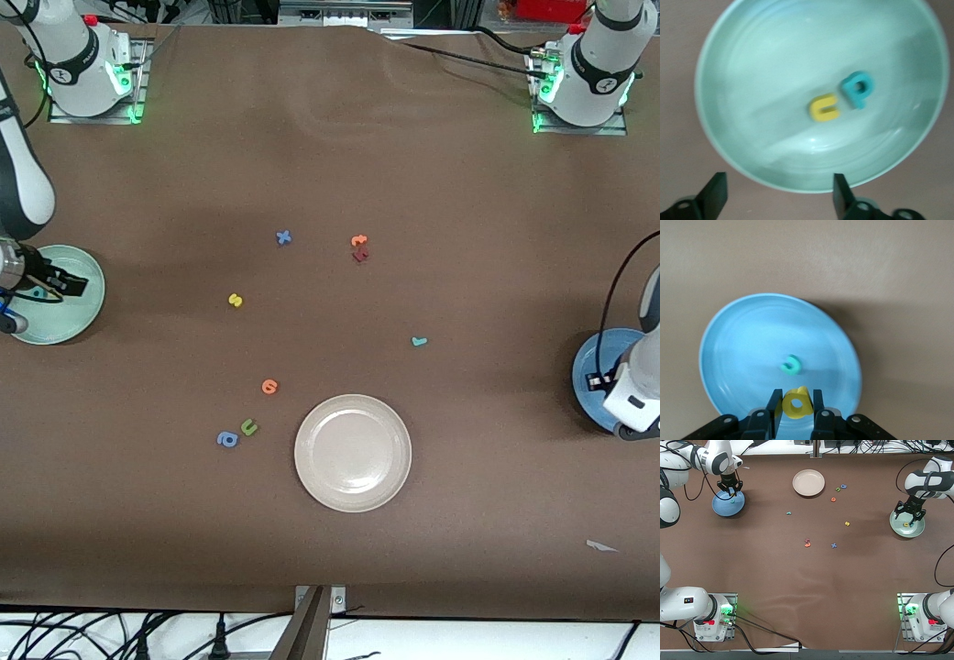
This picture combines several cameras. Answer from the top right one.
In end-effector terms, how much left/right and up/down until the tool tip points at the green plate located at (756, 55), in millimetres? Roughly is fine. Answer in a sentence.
The sideways and vertical offset from the gripper's axis to the green plate located at (756, 55) is 21 mm left and 98 mm up.

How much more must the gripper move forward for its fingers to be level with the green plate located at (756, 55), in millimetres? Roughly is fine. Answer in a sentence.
The green plate located at (756, 55) lies ahead of the gripper tips, along the gripper axis, by 17 mm.

